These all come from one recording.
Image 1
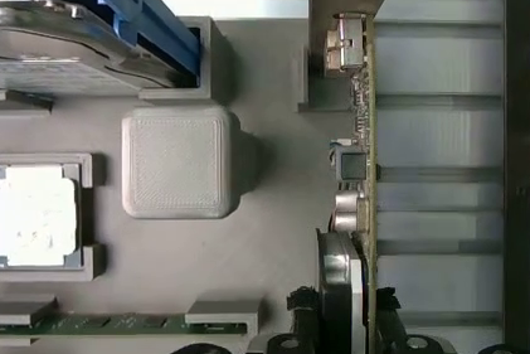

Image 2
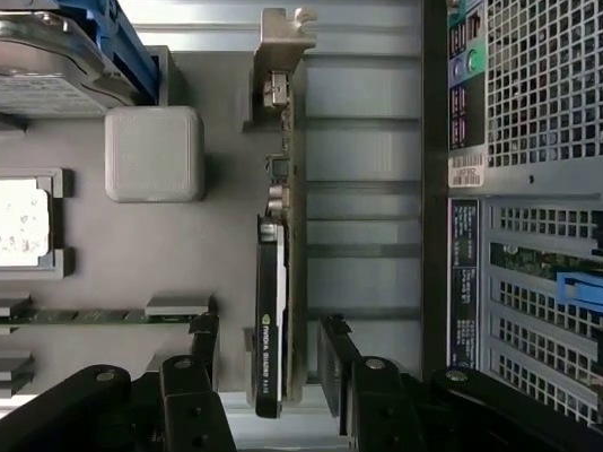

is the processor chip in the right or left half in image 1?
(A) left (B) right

(A) left

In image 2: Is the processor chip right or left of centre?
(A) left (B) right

(A) left

